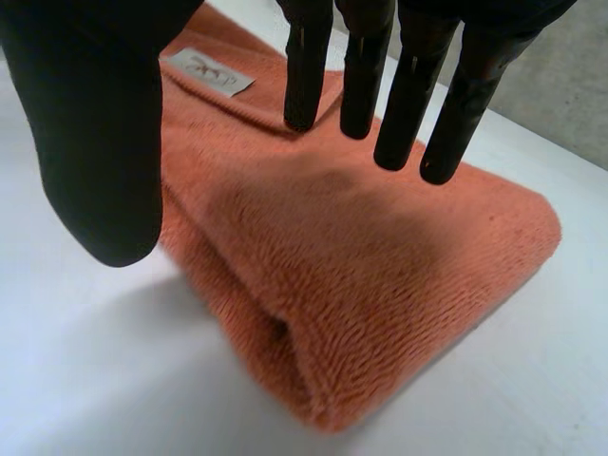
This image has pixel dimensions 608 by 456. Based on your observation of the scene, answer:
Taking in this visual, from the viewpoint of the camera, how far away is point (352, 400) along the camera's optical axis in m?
0.109

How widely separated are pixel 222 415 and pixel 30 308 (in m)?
0.071

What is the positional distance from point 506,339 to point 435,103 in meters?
0.411

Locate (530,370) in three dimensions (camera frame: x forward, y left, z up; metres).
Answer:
(0.162, -0.100, -0.064)

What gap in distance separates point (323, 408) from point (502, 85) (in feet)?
2.122

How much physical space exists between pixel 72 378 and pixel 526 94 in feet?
2.216

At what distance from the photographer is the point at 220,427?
109 mm

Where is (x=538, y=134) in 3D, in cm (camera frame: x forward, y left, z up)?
(57.8, -37.0, 14.1)

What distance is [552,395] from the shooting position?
0.155m

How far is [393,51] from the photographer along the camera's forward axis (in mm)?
703

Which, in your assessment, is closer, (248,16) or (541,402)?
(541,402)

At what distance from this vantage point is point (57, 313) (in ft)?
0.396

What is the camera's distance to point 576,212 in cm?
33.7

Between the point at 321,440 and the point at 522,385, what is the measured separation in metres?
0.094

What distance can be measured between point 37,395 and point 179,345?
40mm

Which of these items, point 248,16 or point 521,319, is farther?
point 248,16

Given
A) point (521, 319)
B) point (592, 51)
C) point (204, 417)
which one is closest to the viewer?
point (204, 417)

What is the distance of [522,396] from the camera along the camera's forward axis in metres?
0.149

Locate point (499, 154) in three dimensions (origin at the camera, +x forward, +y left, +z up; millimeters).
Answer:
(408, -218, 77)

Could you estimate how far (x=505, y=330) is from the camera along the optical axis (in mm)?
179

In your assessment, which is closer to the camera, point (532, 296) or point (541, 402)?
point (541, 402)

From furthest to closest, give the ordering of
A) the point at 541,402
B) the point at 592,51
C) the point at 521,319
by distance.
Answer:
the point at 592,51 → the point at 521,319 → the point at 541,402

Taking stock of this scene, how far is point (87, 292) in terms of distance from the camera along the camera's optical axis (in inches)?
5.09
